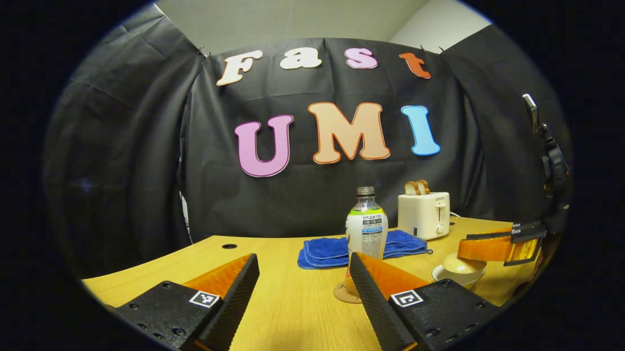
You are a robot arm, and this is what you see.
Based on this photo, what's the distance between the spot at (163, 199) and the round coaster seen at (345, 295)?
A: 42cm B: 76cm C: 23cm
B: 76cm
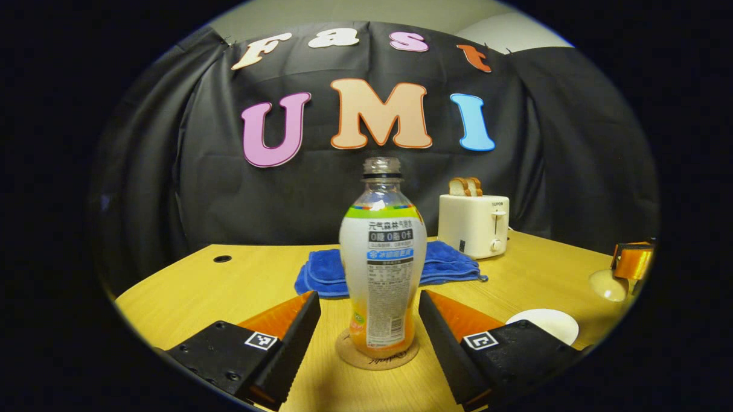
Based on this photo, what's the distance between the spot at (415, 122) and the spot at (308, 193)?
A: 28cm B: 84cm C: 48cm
C: 48cm
